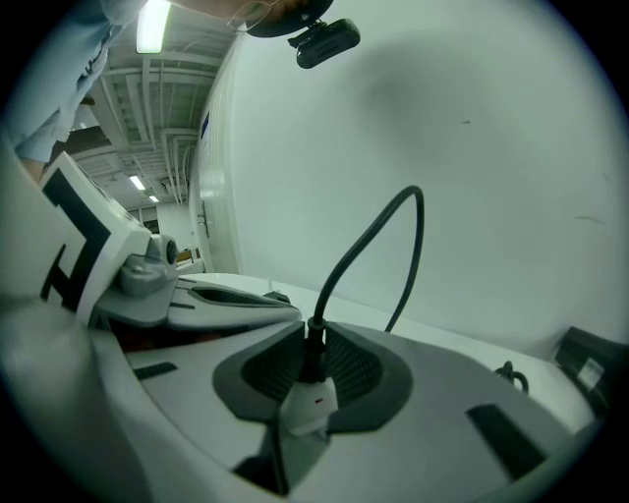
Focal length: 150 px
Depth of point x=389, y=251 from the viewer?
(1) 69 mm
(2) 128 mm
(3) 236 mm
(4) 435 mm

3

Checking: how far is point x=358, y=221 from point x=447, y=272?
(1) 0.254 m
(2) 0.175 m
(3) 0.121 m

2

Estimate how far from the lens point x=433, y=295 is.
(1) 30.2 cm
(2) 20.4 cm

2

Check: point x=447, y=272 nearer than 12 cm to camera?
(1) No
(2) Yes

1

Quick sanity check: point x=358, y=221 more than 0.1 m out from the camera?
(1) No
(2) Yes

2

